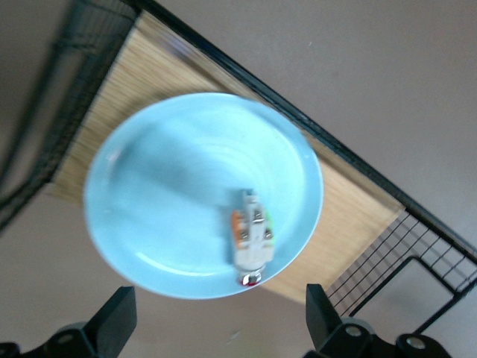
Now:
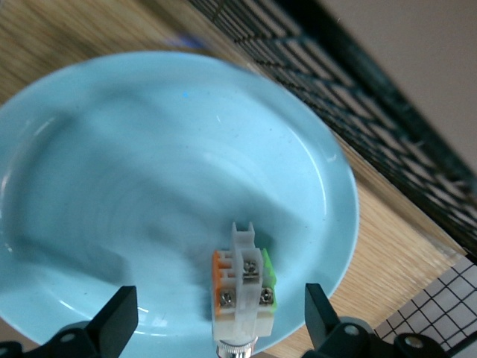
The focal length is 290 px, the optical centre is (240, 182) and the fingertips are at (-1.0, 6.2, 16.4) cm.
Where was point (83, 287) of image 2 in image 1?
[149, 240]
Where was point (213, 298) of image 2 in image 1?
[233, 240]
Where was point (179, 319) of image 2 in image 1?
[210, 262]
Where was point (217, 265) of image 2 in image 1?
[235, 218]
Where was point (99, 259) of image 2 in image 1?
[159, 219]
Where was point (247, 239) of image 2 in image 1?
[254, 200]
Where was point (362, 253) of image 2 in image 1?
[331, 210]
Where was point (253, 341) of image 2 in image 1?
[261, 267]
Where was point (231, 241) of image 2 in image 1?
[243, 203]
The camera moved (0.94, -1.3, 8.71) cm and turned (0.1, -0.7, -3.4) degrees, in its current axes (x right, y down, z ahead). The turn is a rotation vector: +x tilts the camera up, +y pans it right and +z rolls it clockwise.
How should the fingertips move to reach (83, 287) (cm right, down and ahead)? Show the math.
In image 1: (149, 240)
Lens distortion: small
With the camera's turn undone = (149, 240) rotated by (-0.1, 0.7, 3.4) degrees = (150, 235)
Shift in x = 150 - 83 = 67 px
Pixels from centre = 150 - 240 = -90 px
Depth = (focal length × move right - pixels from centre × move ahead) / shift = (290 × 0.94 - (-90) × 8.71) / 67 = (272.6 - (-783.9)) / 67 = 1056.5 / 67 = 15.8 cm
Right of the camera ≈ -8.7 cm
Down from the camera ≈ 5.8 cm
Offset = (right, down, depth) - fingertips = (-8.7, 5.8, 15.8) - (-1.0, 6.2, 16.4) = (-7.7, -0.4, -0.6) cm
Between the fingers? no
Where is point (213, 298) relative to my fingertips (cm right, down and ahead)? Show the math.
In image 1: (233, 240)
Lens distortion: small
With the camera's turn undone = (233, 240) rotated by (-0.1, 0.7, 3.4) degrees = (233, 240)
Shift in y = 240 - 298 = -58 px
Pixels from centre = 240 - 182 = 58 px
Depth = (focal length × move down - pixels from centre × move ahead) / shift = (290 × (-1.3) - 58 × 8.71) / (-58) = (-377 - 505.18) / (-58) = -882.18 / (-58) = 15.2 cm
Right of the camera = (x - centre x) × depth / focal length = (213 - 240) × 15.2 / 290 = -1.4 cm
Down from the camera = (y - centre y) × depth / focal length = (298 - 182) × 15.2 / 290 = 6.1 cm
Offset = (right, down, depth) - fingertips = (-1.4, 6.1, 15.2) - (-1.0, 6.2, 16.4) = (-0.4, -0.1, -1.2) cm
Between the fingers? yes
